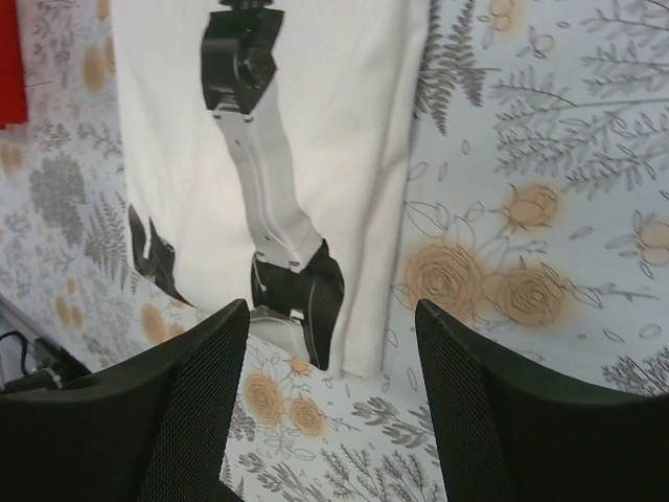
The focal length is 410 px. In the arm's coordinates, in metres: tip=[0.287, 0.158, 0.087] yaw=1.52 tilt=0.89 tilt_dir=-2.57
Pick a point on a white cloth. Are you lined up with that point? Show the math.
White cloth: pixel (347, 54)
Spot straight below the gripper: (421, 270)
Gap right in the picture ≈ -0.027 m
Gap up in the picture ≈ 0.102 m
Picture right, in the arm's axes = (cos(yaw), sin(yaw)) = (cos(1.52), sin(1.52)) = (0.051, 0.999)
Picture up, in the arm's axes = (-sin(yaw), cos(yaw)) = (-0.999, 0.051)
Move = gap right × picture right + gap up × picture up = -0.027 × (0.051, 0.999) + 0.102 × (-0.999, 0.051) = (-0.103, -0.022) m
Target = tip + move = (0.287, 0.158) + (-0.103, -0.022) = (0.184, 0.136) m
Length of the move = √((-0.103)² + (-0.022)²) = 0.105 m
Lined up (within 0.02 m)? 0.105 ≥ 0.02, so no
